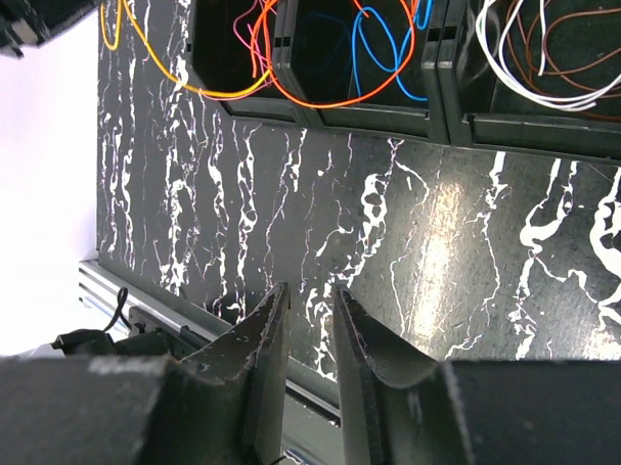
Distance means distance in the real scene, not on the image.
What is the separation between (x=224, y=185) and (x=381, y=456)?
42.8 centimetres

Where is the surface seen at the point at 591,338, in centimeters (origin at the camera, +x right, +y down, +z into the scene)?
(18.0, 6.8, 24.9)

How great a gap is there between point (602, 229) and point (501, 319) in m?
0.087

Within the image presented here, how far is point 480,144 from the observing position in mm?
253

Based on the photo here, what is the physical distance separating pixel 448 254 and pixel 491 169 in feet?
0.230

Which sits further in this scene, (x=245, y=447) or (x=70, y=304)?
(x=70, y=304)

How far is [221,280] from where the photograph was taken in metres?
0.486

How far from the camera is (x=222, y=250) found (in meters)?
0.479

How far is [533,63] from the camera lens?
0.255 meters

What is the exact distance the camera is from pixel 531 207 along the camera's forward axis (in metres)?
0.266

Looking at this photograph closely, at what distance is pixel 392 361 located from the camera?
0.078 m

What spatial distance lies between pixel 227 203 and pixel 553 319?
0.341m

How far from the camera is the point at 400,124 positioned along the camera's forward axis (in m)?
0.281

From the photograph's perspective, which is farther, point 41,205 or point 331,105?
point 41,205

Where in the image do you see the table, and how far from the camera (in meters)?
[413,227], 0.322 meters

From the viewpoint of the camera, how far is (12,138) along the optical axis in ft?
2.067

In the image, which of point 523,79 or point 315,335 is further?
point 315,335

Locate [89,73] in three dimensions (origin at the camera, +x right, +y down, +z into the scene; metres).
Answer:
(-0.363, -0.262, 0.661)
